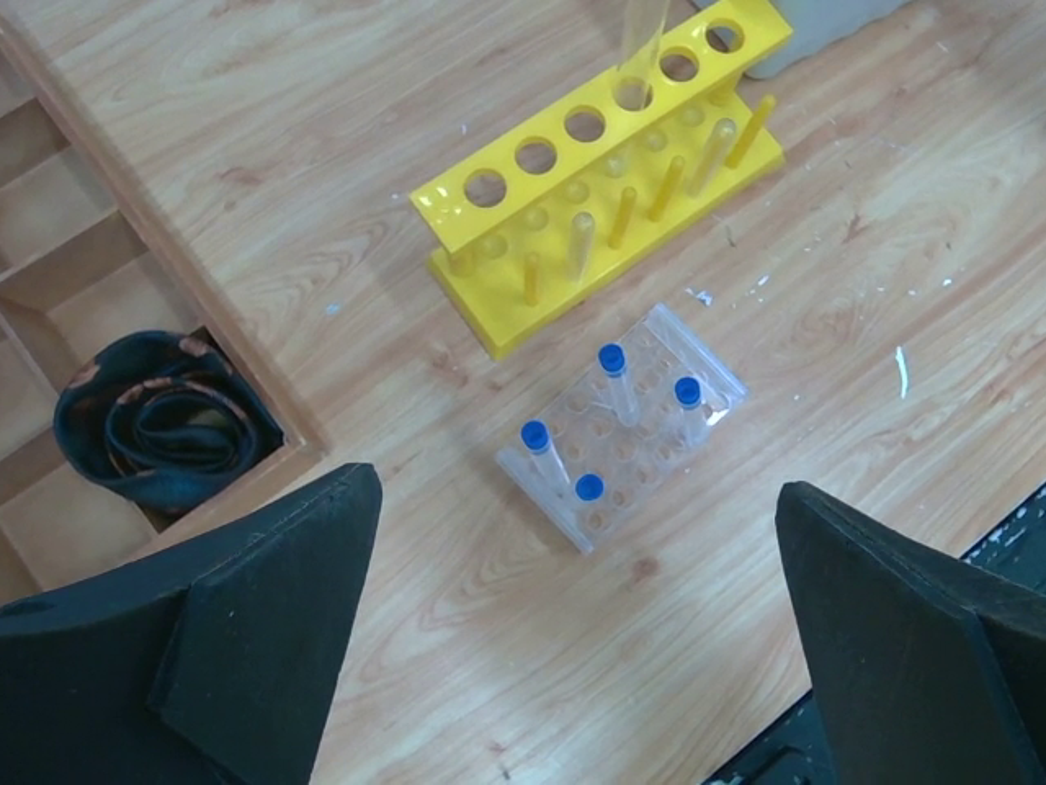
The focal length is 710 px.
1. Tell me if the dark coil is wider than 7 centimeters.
Yes
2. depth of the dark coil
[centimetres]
~36.7 centimeters
